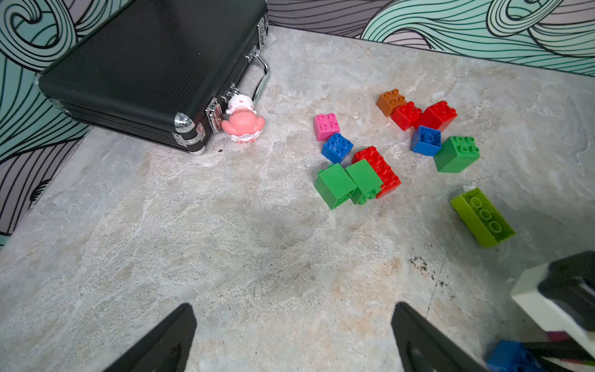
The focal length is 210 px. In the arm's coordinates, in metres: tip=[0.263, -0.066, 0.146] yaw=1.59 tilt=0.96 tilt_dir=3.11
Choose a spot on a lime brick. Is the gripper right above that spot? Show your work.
Lime brick: at (482, 217)
Going straight down, the gripper lands at: (285, 308)
Gap right in the image ≈ 0.241 m
Gap up in the image ≈ 0.090 m
Image right, in the arm's axes = (cos(yaw), sin(yaw)) = (cos(1.59), sin(1.59)) = (-0.019, 1.000)
Image up, in the arm's axes = (-sin(yaw), cos(yaw)) = (-1.000, -0.019)
Move = gap right * image right + gap up * image up = 0.241 * (-0.019, 1.000) + 0.090 * (-1.000, -0.019) = (-0.095, 0.239) m
Target = tip + move = (0.263, -0.066) + (-0.095, 0.239) = (0.168, 0.173) m
Length of the move = sqrt((-0.095)^2 + 0.239^2) = 0.257 m
Lined up (within 0.02 m)? 0.257 >= 0.02, so no
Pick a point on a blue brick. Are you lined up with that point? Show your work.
Blue brick: at (512, 356)
Going straight down, the gripper lands at: (285, 308)
Gap right in the image ≈ 0.215 m
Gap up in the image ≈ -0.039 m
Image right, in the arm's axes = (cos(yaw), sin(yaw)) = (cos(1.59), sin(1.59)) = (-0.019, 1.000)
Image up, in the arm's axes = (-sin(yaw), cos(yaw)) = (-1.000, -0.019)
Move = gap right * image right + gap up * image up = 0.215 * (-0.019, 1.000) + (-0.039) * (-1.000, -0.019) = (0.035, 0.216) m
Target = tip + move = (0.263, -0.066) + (0.035, 0.216) = (0.298, 0.150) m
Length of the move = sqrt(0.035^2 + 0.216^2) = 0.219 m
Lined up (within 0.02 m)? 0.219 >= 0.02, so no
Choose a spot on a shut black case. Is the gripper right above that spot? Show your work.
Shut black case: at (145, 64)
Going straight down, the gripper lands at: (285, 308)
Gap right in the image ≈ -0.193 m
Gap up in the image ≈ 0.270 m
Image right, in the arm's axes = (cos(yaw), sin(yaw)) = (cos(1.59), sin(1.59)) = (-0.019, 1.000)
Image up, in the arm's axes = (-sin(yaw), cos(yaw)) = (-1.000, -0.019)
Move = gap right * image right + gap up * image up = -0.193 * (-0.019, 1.000) + 0.270 * (-1.000, -0.019) = (-0.266, -0.198) m
Target = tip + move = (0.263, -0.066) + (-0.266, -0.198) = (-0.003, -0.264) m
Length of the move = sqrt((-0.266)^2 + (-0.198)^2) = 0.332 m
Lined up (within 0.02 m)? 0.332 >= 0.02, so no
